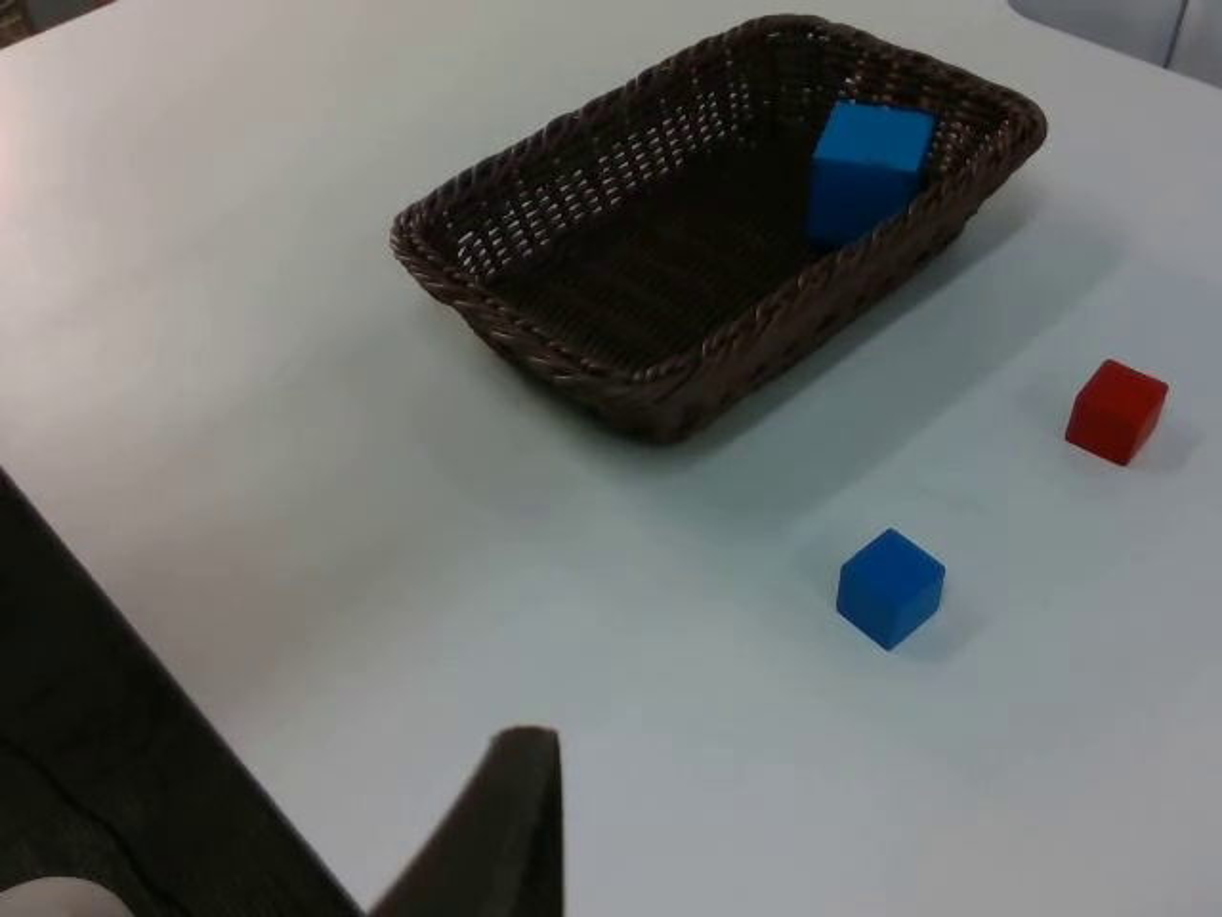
which direction does the large blue block at pixel x=871, y=170 have to move sideways to be centered in the pic?
1) right
2) left
2
Does the red block at pixel x=1116, y=409 measure narrower than 3 inches?
1) Yes
2) No
1
which way does the red block at pixel x=1116, y=409 need to move to get to the small blue block at pixel x=890, y=587? left or right?
1) right
2) left
2
The basket at pixel x=575, y=362: which way does the red block at pixel x=1116, y=409 have to move to get there, right or left?
1) left
2) right
1
If the basket at pixel x=575, y=362 were slid to the small blue block at pixel x=890, y=587, which way would it move in the image, down or up?
1) up
2) down
2
Vertically in the frame, which direction is the small blue block at pixel x=890, y=587 from the red block at pixel x=1116, y=409: down or up?
1) down
2) up
1
